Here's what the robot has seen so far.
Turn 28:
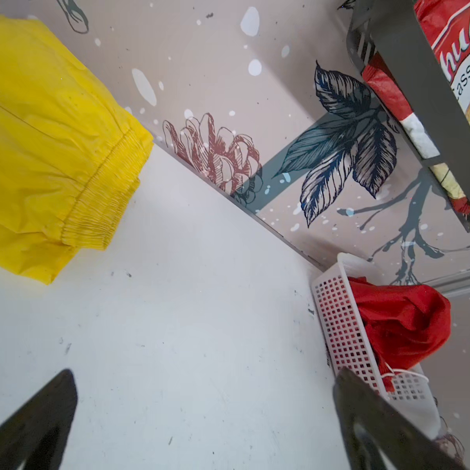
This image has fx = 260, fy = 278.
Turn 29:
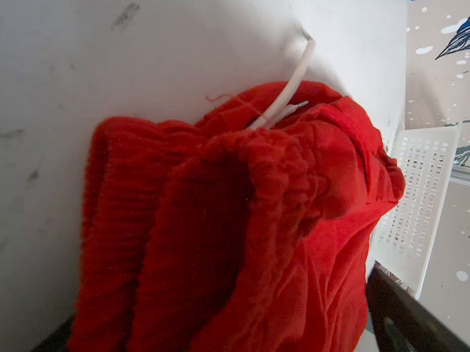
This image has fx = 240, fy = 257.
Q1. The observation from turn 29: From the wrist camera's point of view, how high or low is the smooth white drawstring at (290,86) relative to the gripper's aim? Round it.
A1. up by 2 inches

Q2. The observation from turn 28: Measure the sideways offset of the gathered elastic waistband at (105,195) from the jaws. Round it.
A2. left by 5 inches

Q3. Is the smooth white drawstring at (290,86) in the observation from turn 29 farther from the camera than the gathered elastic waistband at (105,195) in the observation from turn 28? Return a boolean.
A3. false

